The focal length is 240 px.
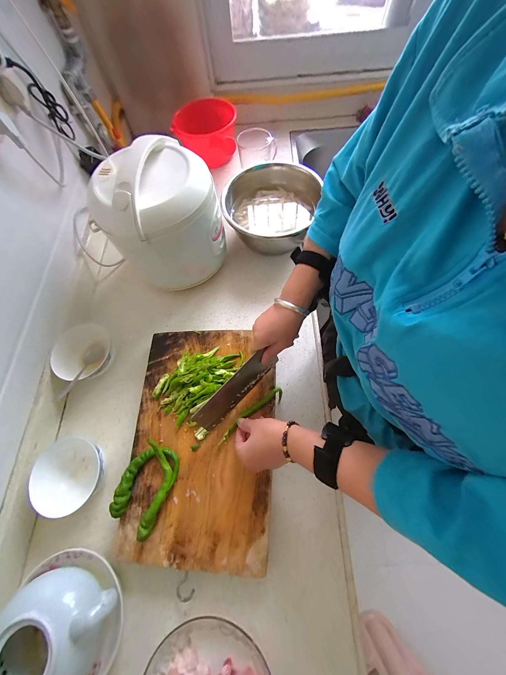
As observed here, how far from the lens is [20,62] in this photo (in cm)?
45.8

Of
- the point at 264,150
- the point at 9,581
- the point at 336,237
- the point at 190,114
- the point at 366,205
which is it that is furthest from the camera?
the point at 190,114

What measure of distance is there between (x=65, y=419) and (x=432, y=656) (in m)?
1.329

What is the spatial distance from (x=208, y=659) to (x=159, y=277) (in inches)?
24.07

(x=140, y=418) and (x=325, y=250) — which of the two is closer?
(x=325, y=250)

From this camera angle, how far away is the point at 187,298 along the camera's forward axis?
580 millimetres

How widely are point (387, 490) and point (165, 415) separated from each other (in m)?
0.360

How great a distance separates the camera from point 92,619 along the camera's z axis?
0.303m

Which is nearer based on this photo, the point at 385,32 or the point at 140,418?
the point at 140,418

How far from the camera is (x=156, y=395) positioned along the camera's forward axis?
45.7 centimetres

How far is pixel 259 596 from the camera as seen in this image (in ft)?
1.234

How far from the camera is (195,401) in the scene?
1.432ft

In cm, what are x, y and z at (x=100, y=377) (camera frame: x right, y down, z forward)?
(-31.8, 8.4, 51.0)

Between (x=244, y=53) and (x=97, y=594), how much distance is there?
1.285m

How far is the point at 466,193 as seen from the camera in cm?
15.3

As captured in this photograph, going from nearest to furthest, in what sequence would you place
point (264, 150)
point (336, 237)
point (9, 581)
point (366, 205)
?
1. point (366, 205)
2. point (336, 237)
3. point (9, 581)
4. point (264, 150)

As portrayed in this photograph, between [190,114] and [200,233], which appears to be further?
[190,114]

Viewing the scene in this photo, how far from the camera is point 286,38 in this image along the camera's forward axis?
0.713 meters

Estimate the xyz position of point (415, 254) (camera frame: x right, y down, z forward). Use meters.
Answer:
(0.121, -0.061, 0.181)

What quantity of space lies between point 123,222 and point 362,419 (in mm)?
468

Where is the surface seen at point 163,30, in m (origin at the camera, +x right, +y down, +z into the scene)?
(-0.230, -0.788, 0.628)

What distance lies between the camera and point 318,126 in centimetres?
81.3

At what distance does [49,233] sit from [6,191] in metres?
0.111
